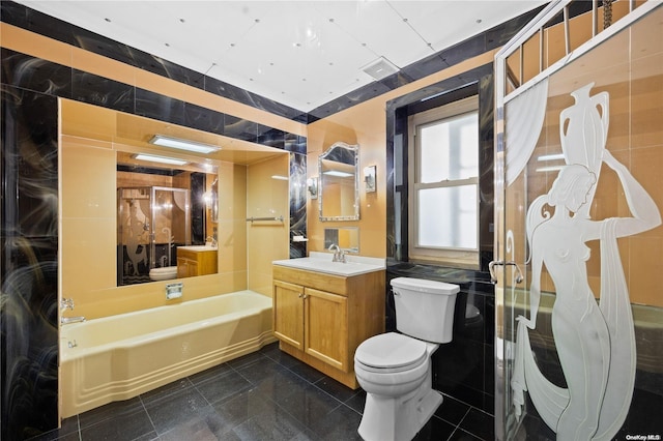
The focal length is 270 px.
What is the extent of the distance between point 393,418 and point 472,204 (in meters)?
1.51

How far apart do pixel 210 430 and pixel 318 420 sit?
2.12 ft

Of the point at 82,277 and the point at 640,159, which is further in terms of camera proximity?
the point at 82,277

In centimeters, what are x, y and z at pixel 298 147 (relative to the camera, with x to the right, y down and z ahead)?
(-37, -83, 310)

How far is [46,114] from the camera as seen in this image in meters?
1.68

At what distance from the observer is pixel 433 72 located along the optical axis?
2.11 m

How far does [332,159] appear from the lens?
285 centimetres

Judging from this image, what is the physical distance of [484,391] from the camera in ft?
5.93

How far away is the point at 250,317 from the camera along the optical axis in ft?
8.66

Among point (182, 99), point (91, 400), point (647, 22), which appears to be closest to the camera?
point (647, 22)

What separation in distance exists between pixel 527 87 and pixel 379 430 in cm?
193

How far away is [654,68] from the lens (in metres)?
0.95

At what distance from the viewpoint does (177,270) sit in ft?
9.88

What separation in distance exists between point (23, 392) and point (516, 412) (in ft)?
8.86

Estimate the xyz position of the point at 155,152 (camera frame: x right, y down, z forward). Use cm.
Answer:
(-178, -69, 278)

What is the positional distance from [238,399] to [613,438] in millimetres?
1978

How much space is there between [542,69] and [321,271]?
1.76 m

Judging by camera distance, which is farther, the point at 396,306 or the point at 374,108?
the point at 374,108

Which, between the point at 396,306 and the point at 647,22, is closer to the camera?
the point at 647,22

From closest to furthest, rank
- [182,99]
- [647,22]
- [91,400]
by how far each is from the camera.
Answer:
[647,22] < [91,400] < [182,99]

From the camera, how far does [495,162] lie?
4.62ft

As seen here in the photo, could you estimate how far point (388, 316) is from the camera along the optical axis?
7.40ft

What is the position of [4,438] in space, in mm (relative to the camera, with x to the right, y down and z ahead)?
(-1835, 1224, 1535)
